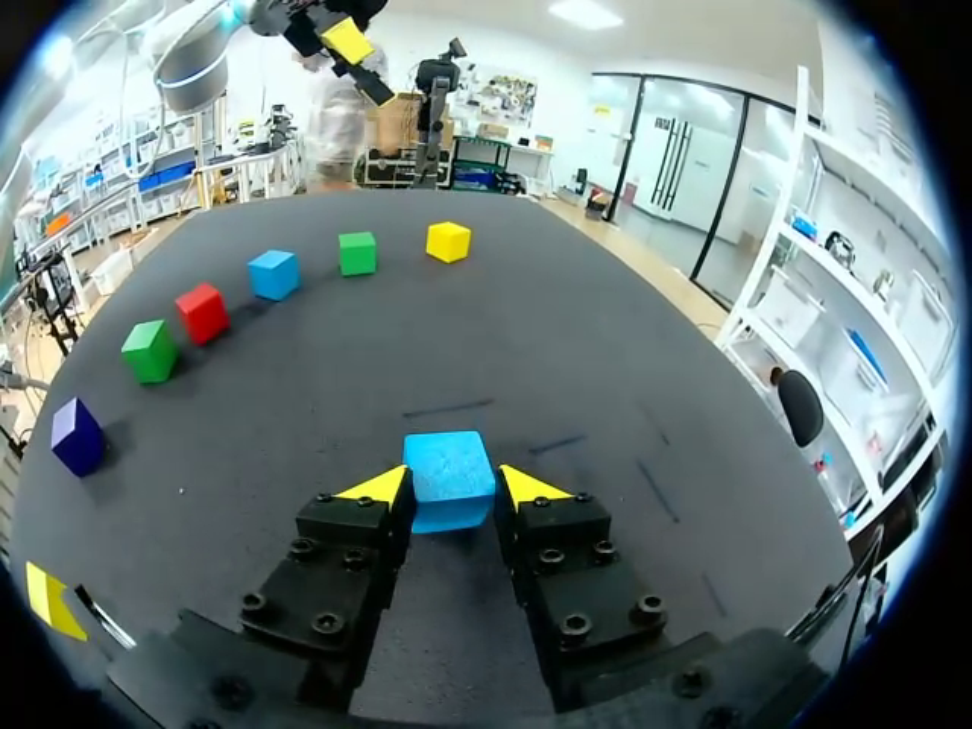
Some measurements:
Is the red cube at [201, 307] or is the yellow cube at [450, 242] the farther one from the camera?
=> Looking at the red cube at [201, 307] and the yellow cube at [450, 242], the one further back is the yellow cube.
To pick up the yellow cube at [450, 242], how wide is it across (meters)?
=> The width of the yellow cube at [450, 242] is 0.042 m.
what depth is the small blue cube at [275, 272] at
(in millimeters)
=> The small blue cube at [275, 272] has a depth from the camera of 210 mm.
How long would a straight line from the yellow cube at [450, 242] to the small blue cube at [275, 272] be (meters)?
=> The distance of the yellow cube at [450, 242] from the small blue cube at [275, 272] is about 0.162 m.
